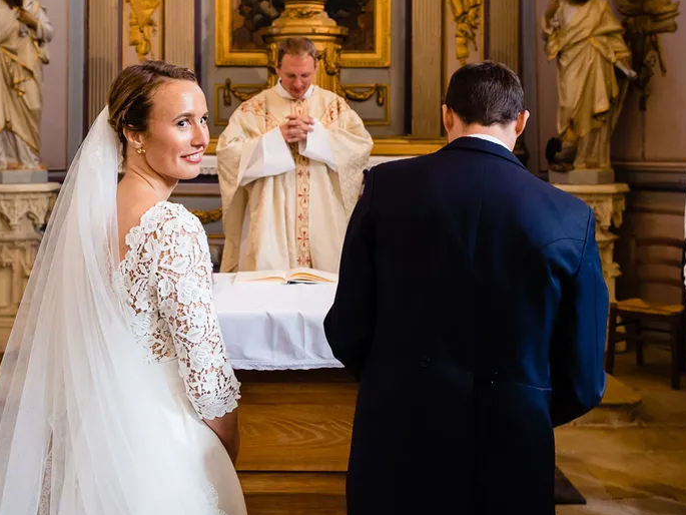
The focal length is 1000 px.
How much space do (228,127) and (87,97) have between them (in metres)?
3.85

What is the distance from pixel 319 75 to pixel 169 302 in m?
6.03

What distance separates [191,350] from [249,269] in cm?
270

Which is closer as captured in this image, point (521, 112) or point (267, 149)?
point (521, 112)

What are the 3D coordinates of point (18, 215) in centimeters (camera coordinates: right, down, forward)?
(-234, -30, 727)

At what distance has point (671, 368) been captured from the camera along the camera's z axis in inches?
247

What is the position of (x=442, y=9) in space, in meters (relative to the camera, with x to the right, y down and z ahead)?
(0.84, -2.11, 8.48)

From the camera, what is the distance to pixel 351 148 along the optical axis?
4793mm

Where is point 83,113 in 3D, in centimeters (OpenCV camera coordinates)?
(-216, -120, 837)

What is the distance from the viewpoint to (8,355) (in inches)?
93.1

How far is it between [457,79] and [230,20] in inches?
260

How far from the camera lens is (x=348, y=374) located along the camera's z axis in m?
3.20

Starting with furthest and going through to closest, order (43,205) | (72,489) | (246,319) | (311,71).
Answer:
(43,205)
(311,71)
(246,319)
(72,489)

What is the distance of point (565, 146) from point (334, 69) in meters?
1.93

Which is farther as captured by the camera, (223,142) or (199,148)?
(223,142)

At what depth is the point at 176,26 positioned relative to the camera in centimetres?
850

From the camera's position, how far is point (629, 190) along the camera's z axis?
746 cm

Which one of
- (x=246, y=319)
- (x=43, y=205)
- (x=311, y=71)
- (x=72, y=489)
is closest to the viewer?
(x=72, y=489)

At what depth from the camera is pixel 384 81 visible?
8.58 meters

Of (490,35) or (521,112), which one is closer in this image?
(521,112)

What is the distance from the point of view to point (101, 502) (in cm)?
212

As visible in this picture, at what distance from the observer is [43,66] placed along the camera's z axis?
8172mm

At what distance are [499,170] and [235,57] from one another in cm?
662
